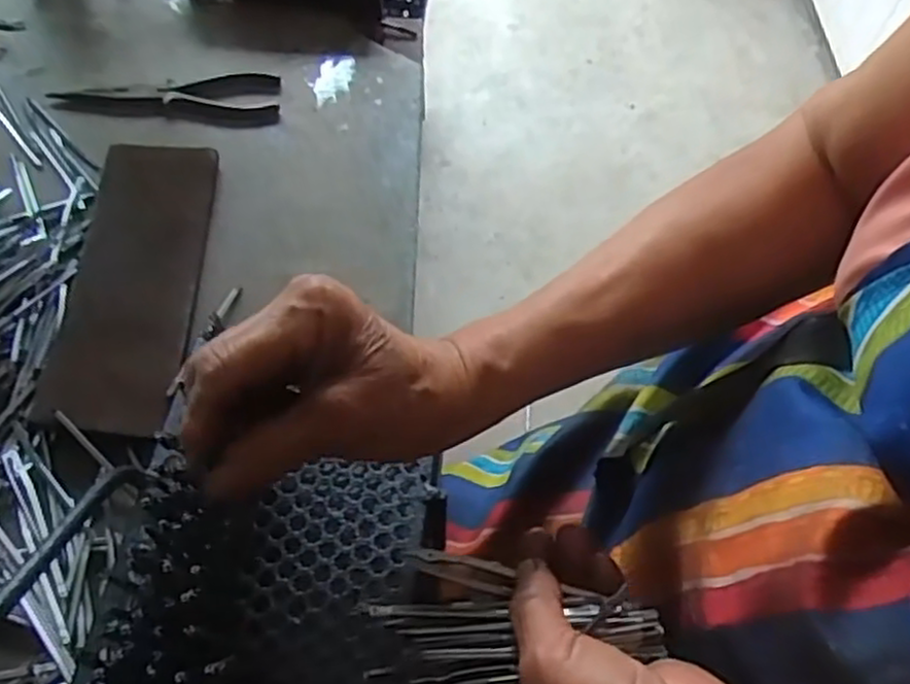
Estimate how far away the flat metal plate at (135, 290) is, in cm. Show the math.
Edge pixels: (179, 147), (91, 430)
Real size parallel to the image plane ≈ 21.2 cm
Size in the image = sqrt((179 - 91)^2 + (430 - 147)^2) = 296 px
Focal length ≈ 740 px
Distance = focal length * real size / size in the image = 740 * 21.2 / 296 = 53.0 cm
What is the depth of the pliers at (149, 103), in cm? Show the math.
Edge pixels: (46, 97), (281, 84)
Real size parallel to the image plane ≈ 20.3 cm
Size in the image = sqrt((281 - 46)^2 + (97 - 84)^2) = 235 px
Distance = focal length * real size / size in the image = 740 * 20.3 / 235 = 63.9 cm
